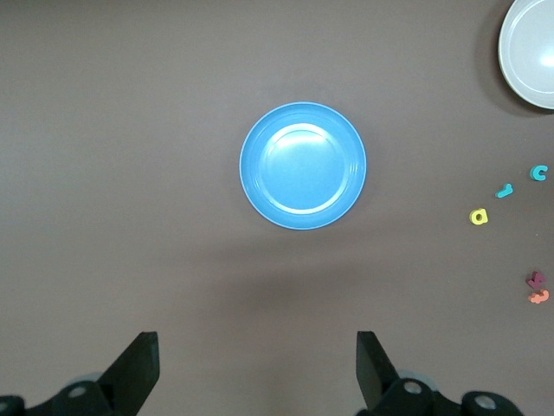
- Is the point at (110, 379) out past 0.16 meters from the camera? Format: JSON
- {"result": false}
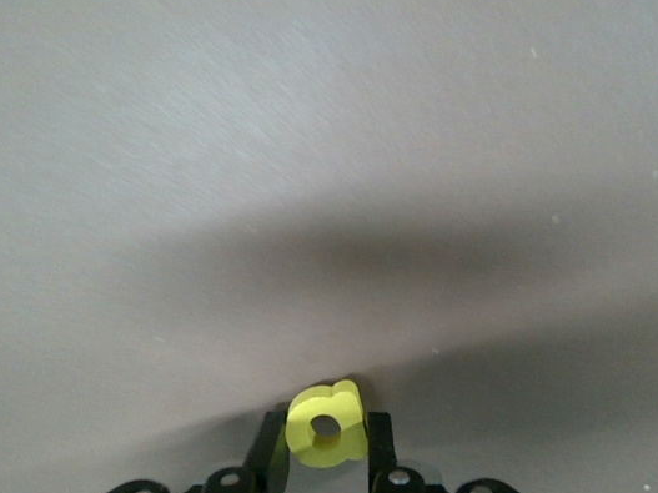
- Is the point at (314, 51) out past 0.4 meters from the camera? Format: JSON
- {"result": false}
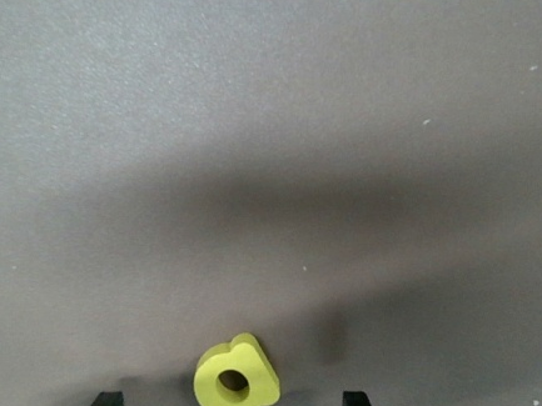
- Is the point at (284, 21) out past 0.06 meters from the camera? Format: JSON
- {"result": true}
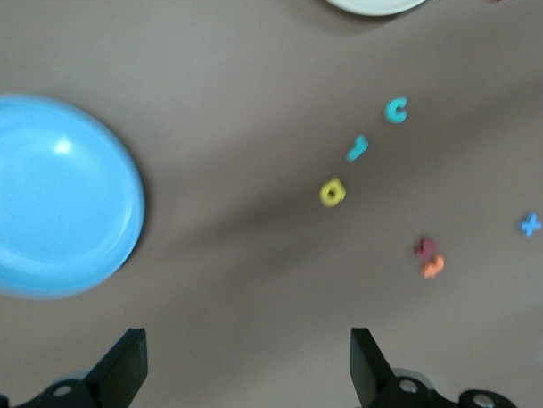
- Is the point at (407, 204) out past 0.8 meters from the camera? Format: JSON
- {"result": false}
